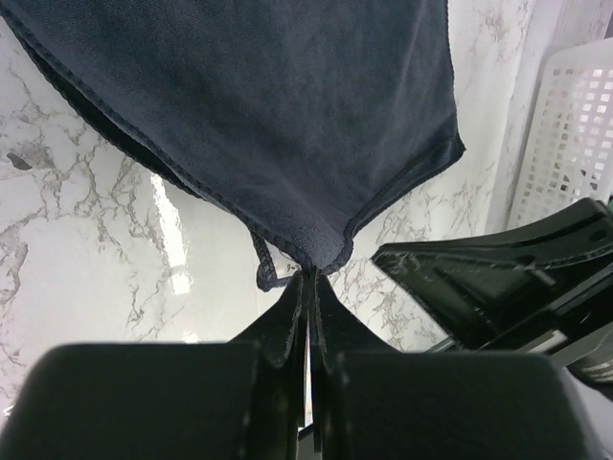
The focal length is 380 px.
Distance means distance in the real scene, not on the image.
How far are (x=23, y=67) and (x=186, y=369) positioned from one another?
0.622ft

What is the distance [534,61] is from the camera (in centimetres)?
40.0

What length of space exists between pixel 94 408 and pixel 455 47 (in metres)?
0.363

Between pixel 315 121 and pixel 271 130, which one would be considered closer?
pixel 271 130

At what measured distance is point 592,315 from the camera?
0.188m

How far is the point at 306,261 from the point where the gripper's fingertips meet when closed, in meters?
0.023

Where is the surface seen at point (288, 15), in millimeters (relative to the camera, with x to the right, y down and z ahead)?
(-13, -123, 212)

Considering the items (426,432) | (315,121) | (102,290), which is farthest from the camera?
(315,121)

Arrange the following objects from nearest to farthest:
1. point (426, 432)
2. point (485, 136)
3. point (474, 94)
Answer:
point (426, 432), point (474, 94), point (485, 136)

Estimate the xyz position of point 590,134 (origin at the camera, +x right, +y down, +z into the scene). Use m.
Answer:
(0.286, -0.099, 0.382)

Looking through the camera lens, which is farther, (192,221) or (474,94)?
(474,94)

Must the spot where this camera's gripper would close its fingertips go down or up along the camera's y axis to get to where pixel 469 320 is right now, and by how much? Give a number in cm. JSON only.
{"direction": "down", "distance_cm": 3.4}

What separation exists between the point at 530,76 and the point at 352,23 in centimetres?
26.9

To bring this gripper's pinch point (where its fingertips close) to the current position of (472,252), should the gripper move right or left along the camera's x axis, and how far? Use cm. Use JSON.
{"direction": "right", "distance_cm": 9.1}

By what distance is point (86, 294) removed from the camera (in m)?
0.209

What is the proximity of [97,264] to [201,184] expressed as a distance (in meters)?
0.077

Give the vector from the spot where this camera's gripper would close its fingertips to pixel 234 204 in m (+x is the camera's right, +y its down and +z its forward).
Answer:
(-0.038, -0.032, 0.040)

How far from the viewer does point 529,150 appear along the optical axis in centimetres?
44.0

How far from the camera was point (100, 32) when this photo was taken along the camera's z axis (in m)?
0.165

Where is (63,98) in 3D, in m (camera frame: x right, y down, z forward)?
(-0.115, -0.062, 0.172)

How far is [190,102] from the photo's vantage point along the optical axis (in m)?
0.196

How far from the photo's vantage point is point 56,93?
0.557 ft

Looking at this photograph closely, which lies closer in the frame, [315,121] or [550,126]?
[315,121]

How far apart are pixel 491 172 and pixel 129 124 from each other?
382 mm

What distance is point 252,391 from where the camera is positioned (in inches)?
1.33

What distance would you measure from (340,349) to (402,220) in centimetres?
29.6

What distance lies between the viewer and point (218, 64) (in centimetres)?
19.8
